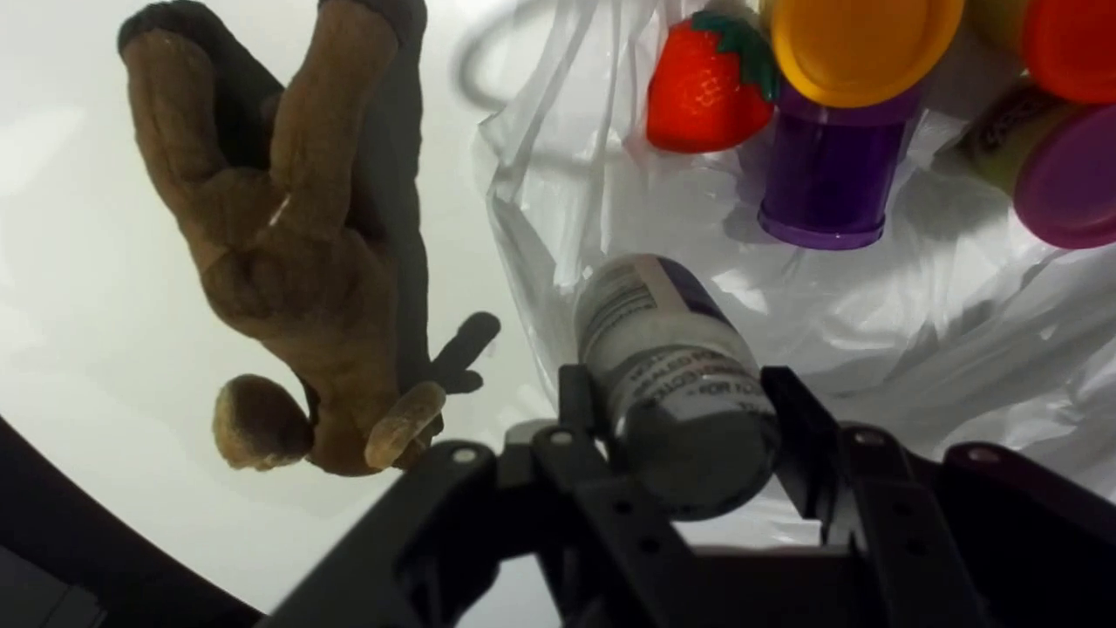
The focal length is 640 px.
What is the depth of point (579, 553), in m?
0.100
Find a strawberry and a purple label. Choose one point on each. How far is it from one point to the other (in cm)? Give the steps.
Strawberry: at (702, 91), depth ~ 21.1 cm
Purple label: at (689, 288), depth ~ 18.0 cm
Offset across the image ~ 6.7 cm
Depth offset = 21.1 - 18.0 = 3.1 cm
Total distance = sqrt(offset across the image**2 + depth offset**2) = sqrt(6.7**2 + 3.1**2) = 7.4 cm
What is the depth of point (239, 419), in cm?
24.1
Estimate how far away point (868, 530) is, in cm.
9.1
